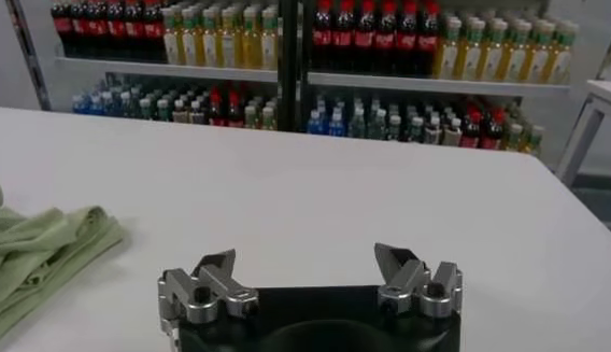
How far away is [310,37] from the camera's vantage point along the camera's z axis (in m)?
1.252

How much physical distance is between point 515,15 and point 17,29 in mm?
1822

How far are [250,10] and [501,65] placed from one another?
2.914 ft

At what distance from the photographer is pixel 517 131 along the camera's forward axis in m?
1.286

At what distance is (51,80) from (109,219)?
4.429ft

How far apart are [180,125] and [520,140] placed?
1.210m

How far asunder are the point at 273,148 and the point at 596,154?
2093 mm

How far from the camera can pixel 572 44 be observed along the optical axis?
117.3 cm

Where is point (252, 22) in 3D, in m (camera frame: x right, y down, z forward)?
(-0.189, -0.543, 1.258)

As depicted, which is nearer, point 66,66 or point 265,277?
point 265,277

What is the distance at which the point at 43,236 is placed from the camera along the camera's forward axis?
328 millimetres

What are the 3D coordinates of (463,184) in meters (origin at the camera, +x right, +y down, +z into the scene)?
(0.223, 0.012, 0.509)

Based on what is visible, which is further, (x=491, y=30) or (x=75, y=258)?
(x=491, y=30)

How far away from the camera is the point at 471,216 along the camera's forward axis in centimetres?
44.3

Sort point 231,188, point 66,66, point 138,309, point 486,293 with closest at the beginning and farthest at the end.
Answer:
point 138,309, point 486,293, point 231,188, point 66,66

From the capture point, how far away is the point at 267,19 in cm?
124.6

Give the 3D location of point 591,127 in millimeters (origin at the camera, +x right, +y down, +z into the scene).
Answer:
(859, -145, 1081)

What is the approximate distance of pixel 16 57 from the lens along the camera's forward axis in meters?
2.060

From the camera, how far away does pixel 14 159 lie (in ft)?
1.703

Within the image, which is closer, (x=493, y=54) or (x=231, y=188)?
(x=231, y=188)

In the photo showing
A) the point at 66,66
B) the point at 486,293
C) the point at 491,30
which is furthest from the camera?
the point at 66,66

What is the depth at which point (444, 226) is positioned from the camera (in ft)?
1.390

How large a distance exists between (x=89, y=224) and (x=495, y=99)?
1.494 m
